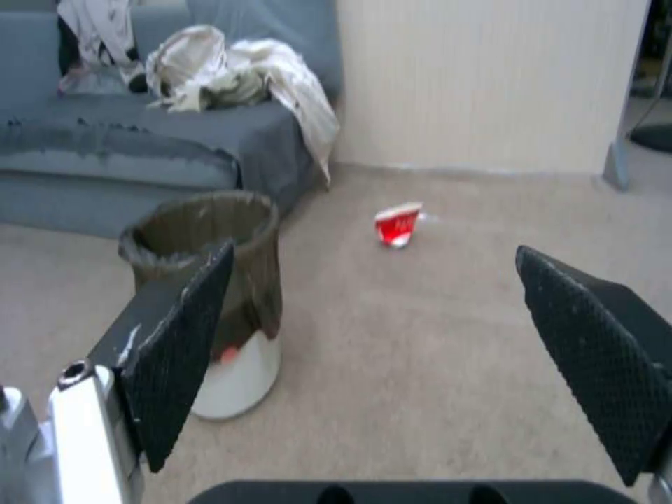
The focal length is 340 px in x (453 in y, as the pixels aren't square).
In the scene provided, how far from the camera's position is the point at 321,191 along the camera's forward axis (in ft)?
4.477

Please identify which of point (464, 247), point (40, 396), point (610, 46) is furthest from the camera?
point (610, 46)

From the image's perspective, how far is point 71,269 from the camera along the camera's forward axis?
1033mm

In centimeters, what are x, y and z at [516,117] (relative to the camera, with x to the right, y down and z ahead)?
(71.6, -42.5, 137.4)

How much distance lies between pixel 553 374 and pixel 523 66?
102.1 centimetres

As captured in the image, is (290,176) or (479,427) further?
(290,176)

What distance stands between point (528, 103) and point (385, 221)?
79.6 centimetres

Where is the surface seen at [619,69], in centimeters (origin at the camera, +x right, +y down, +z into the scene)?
(101.2, -51.3, 123.9)

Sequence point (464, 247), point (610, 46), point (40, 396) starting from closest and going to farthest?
1. point (40, 396)
2. point (464, 247)
3. point (610, 46)

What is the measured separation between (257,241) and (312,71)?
39.54 inches

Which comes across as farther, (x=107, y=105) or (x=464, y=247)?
(x=107, y=105)

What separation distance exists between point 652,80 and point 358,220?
3.272m

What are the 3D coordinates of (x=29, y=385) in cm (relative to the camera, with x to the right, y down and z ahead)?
(-62.6, 19.2, 69.8)

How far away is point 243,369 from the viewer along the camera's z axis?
0.553 metres

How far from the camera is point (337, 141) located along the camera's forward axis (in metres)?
1.600

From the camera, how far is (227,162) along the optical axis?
0.895m

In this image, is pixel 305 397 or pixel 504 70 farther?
pixel 504 70

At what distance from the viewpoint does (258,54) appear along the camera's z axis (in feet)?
4.205

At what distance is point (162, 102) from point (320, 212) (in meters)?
0.674

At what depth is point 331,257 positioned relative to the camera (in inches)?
39.46

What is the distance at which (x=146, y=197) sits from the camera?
3.453 feet

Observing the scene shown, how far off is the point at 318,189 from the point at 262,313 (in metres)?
0.883

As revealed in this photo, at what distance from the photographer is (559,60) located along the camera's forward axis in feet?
4.185
